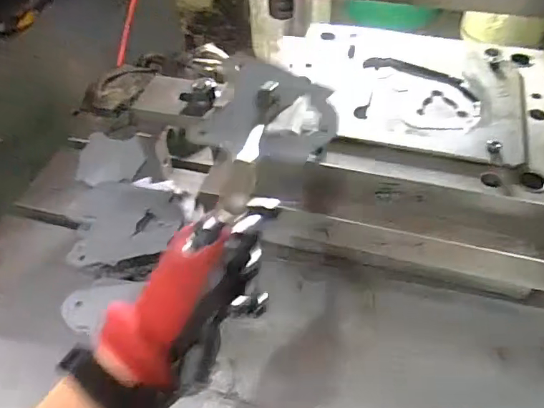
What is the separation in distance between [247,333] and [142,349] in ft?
0.99

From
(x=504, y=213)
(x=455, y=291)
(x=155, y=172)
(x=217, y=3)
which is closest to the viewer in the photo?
(x=504, y=213)

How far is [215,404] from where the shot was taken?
539 mm

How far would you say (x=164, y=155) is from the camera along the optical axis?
758 mm

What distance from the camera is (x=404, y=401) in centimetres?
55.3

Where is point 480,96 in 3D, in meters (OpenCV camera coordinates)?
(0.249, -0.128, 0.564)

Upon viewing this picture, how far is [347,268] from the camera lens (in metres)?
0.63

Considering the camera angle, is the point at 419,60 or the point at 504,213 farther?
the point at 419,60

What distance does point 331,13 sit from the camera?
211.4 cm

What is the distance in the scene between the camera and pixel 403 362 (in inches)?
22.63

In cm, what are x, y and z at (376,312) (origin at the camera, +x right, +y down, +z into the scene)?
(13.3, 13.8, 60.2)

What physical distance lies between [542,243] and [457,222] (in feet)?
0.27

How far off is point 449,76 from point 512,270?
0.26 m

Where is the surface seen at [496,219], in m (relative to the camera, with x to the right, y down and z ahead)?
(0.228, 0.016, 0.480)

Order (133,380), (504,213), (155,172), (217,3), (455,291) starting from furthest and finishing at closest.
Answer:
(217,3) > (155,172) > (455,291) > (504,213) > (133,380)

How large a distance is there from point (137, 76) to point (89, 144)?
0.15 m

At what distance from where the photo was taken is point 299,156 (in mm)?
465

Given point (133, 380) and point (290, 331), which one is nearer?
point (133, 380)

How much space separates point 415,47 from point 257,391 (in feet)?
1.63

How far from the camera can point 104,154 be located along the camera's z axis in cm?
82.7

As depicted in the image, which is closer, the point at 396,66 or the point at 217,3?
the point at 396,66

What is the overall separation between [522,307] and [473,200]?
0.19m

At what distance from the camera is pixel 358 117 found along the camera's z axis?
1.806 ft
